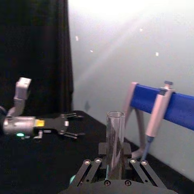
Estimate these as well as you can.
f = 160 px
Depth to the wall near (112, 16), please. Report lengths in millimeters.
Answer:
About 685 mm
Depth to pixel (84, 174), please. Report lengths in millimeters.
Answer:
About 122 mm
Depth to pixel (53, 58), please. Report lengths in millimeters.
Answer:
About 1064 mm
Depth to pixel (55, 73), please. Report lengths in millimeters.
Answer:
About 1092 mm
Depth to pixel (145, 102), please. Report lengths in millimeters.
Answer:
About 427 mm
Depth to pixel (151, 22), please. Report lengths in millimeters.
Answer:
About 519 mm
